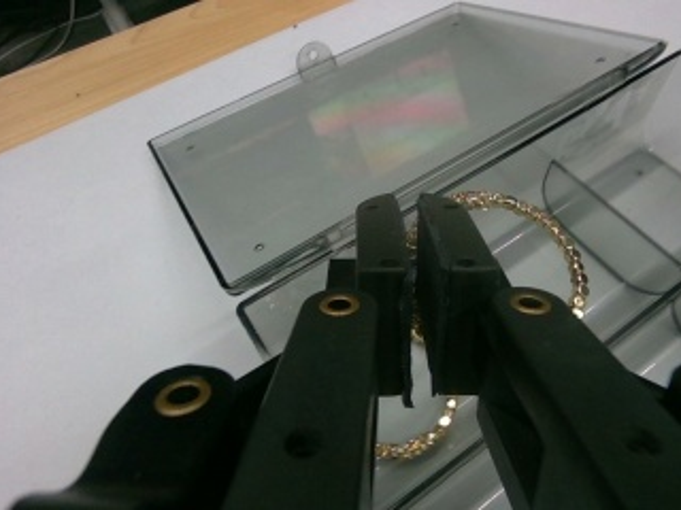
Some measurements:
Camera-to-spot at x=671, y=217 range? No need to be exact. Use a full sentence. The distance from the camera to the spot at x=671, y=217 is 17 cm.
Camera-to-spot at x=635, y=328 range? No need to be exact. Use a full sentence. The distance from the camera to the spot at x=635, y=328 is 14 cm.
Camera-to-spot at x=188, y=132 range? No need to be exact. Use a full sentence. The distance from the camera to the spot at x=188, y=132 is 23 cm.
Camera-to-spot at x=420, y=474 range? No need to be exact. Use a full sentence. The distance from the camera to the spot at x=420, y=474 is 14 cm.
Camera-to-spot at x=375, y=98 range? No need to be exact. Use a full sentence. The distance from the camera to the spot at x=375, y=98 is 23 cm.
Camera-to-spot at x=673, y=145 range? No need to be exact. Use a full sentence. The distance from the camera to the spot at x=673, y=145 is 18 cm.
